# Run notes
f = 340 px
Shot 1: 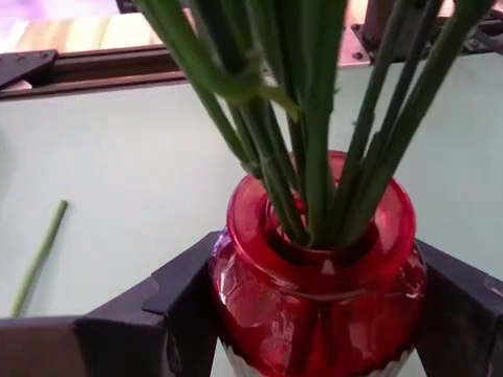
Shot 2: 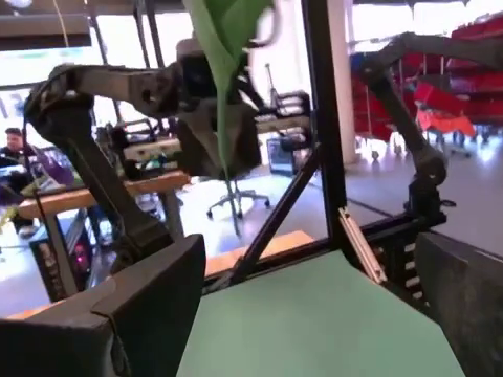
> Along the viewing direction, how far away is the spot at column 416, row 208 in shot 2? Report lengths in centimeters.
74.2 centimetres
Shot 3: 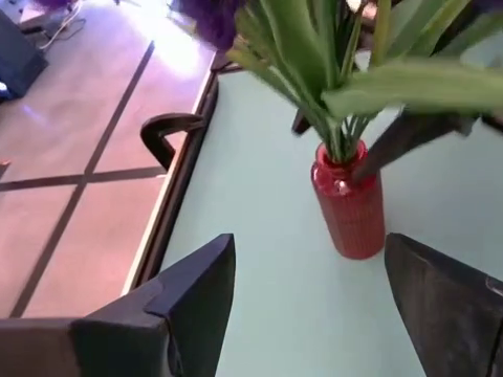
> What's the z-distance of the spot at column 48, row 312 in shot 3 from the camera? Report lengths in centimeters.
151.8 centimetres
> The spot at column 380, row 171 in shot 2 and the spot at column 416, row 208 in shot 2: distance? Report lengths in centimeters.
364.3 centimetres
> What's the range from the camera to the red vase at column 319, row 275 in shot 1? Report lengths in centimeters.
6.8 centimetres
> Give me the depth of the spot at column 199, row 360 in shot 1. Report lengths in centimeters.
7.9 centimetres
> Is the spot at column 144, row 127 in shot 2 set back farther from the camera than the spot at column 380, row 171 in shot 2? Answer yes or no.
no
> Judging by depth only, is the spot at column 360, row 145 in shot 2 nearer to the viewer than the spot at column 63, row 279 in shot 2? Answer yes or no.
no
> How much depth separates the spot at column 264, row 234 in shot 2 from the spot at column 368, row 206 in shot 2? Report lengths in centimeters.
254.7 centimetres
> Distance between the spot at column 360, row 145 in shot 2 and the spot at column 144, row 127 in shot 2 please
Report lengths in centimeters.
468.5 centimetres
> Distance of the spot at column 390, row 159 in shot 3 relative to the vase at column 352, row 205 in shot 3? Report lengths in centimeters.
4.9 centimetres
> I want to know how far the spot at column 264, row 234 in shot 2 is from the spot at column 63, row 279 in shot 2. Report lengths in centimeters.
153.1 centimetres
